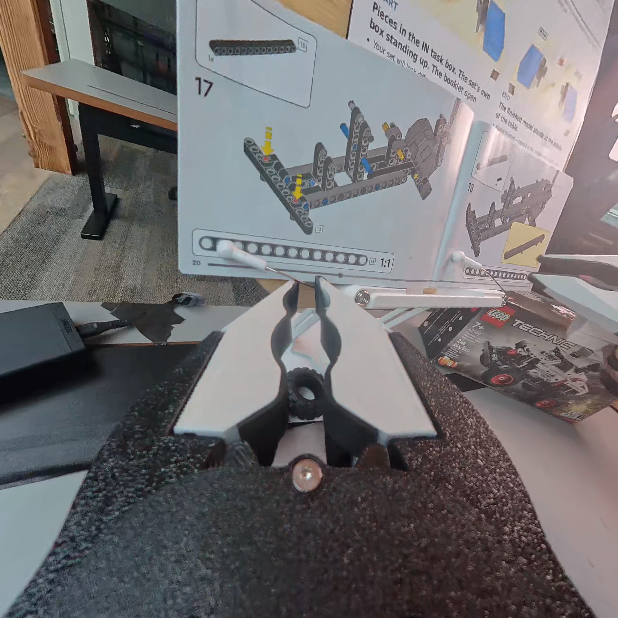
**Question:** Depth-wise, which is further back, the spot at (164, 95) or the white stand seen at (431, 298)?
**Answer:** My answer is the spot at (164, 95).

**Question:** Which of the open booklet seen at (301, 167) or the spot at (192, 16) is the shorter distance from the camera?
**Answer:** That's the spot at (192, 16).

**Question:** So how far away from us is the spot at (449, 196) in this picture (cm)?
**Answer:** I'd estimate 20.1 cm.

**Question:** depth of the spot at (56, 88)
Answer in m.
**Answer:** Around 0.919 m.

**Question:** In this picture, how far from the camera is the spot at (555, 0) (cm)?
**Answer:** 19.9 cm, roughly.

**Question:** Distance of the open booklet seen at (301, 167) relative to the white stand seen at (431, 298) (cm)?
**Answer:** They're about 13.9 cm apart.

